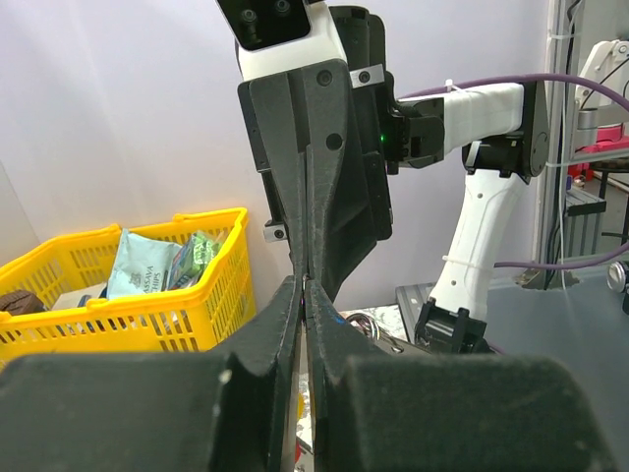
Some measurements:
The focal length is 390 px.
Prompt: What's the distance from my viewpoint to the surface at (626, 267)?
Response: about 0.669m

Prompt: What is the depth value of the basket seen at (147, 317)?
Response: about 0.517m

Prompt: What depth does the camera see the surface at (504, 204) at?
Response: about 0.486m

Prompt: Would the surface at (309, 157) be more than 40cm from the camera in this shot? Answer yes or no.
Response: no

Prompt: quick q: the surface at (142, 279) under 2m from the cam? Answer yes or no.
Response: yes

